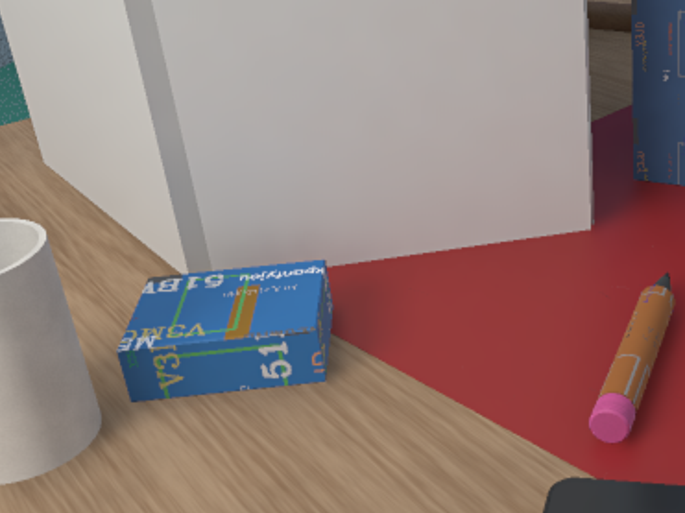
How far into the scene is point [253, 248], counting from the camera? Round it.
61 cm
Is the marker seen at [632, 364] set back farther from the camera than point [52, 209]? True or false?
false
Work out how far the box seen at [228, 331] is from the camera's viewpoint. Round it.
51 cm
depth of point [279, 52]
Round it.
56 cm
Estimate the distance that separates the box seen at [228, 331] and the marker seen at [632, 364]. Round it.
19 cm
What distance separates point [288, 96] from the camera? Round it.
57 cm
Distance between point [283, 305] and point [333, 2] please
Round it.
16 cm
